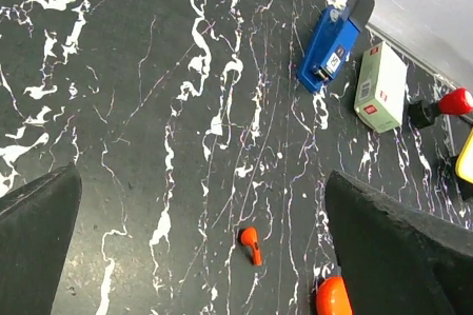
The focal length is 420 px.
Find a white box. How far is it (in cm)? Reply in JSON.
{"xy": [379, 94], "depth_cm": 49.3}
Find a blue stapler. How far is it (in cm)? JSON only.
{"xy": [335, 34], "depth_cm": 47.7}
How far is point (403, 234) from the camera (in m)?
0.089
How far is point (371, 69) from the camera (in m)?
0.532
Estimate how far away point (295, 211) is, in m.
0.407
